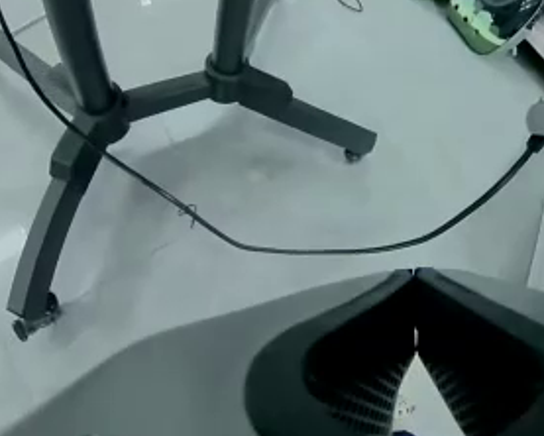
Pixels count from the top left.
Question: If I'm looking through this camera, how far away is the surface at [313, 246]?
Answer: roughly 54.5 cm

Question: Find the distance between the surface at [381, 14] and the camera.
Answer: roughly 80.6 cm

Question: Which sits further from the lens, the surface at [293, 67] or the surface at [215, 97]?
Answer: the surface at [293, 67]

